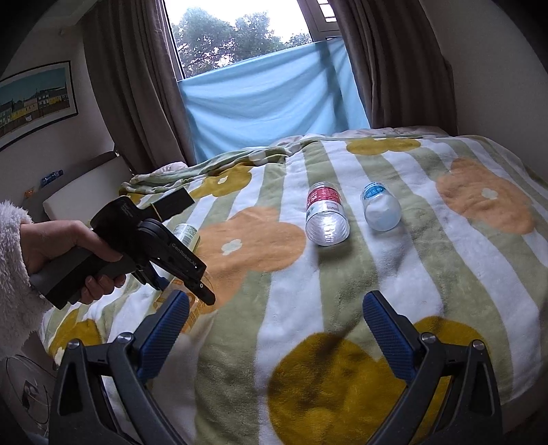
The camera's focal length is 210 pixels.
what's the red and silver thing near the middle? a can
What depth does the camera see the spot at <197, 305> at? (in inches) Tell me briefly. 9.4 in.
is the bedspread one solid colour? no, striped with flowers
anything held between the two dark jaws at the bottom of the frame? no, nothing
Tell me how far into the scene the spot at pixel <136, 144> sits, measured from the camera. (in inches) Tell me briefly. About 41.9 in.
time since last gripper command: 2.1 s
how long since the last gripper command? 2.1 s
